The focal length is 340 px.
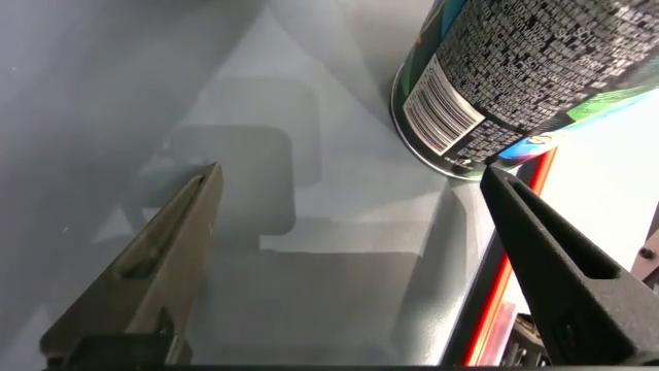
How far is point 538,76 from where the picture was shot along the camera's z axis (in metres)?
0.088

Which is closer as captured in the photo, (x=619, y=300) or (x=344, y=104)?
(x=619, y=300)

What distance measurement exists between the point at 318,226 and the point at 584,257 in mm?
87

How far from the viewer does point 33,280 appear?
0.126 meters

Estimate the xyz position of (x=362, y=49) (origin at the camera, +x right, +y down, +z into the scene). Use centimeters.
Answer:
(1.7, -6.8, 16.2)

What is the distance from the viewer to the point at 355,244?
0.448 feet

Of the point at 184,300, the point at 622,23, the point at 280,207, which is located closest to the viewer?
the point at 622,23

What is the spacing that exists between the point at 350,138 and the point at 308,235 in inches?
1.84

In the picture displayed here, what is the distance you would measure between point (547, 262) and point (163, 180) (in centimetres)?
13.9

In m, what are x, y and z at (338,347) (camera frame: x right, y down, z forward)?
(0.004, 0.058, 0.125)

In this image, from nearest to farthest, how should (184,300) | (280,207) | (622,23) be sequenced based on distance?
(622,23) < (184,300) < (280,207)

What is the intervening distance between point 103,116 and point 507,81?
156 millimetres

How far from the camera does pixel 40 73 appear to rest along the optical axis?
149mm

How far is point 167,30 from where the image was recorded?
15.5 cm

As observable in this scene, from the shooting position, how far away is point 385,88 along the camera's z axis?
0.159m

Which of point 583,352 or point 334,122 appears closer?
point 583,352

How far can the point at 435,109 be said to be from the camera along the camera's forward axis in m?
0.126

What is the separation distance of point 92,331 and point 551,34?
0.384ft

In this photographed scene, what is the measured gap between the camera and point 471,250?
0.477ft

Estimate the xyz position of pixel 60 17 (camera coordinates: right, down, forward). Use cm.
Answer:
(-12.6, -8.2, 15.7)

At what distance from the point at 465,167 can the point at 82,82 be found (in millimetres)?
172

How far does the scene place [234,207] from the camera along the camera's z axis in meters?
0.138
